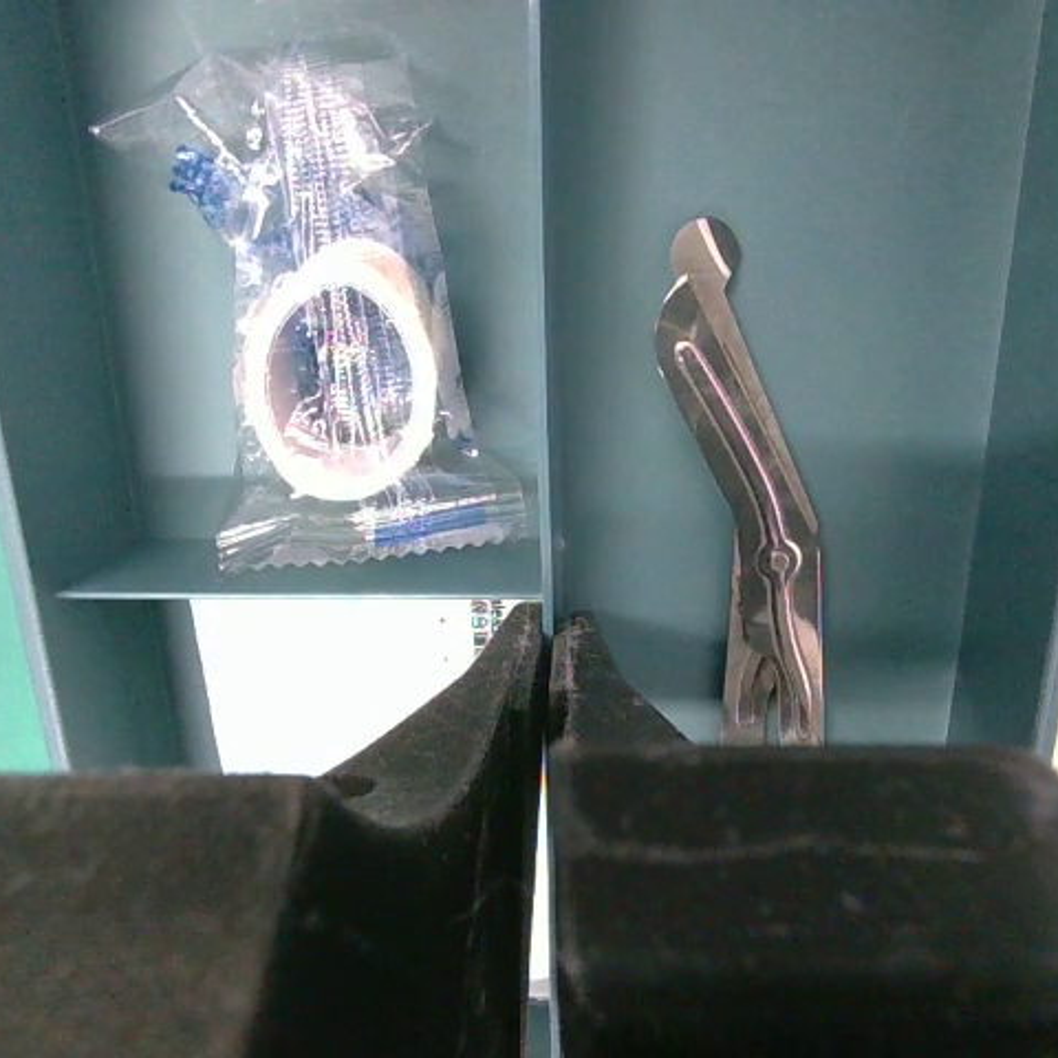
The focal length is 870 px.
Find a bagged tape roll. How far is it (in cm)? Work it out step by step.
Pixel: (325, 472)
Opposite edges: (340, 239), (340, 499)
Span in the image = 499 - 239 = 260 px
Actual span ~ 3.7 cm
Depth = focal length * actual span / span in the image = 870 * 3.7 / 260 = 12.4 cm
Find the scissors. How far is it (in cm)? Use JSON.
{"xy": [702, 353], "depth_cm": 14.0}
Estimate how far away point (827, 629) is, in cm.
15.9
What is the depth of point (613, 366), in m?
0.14
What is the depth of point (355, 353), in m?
0.12
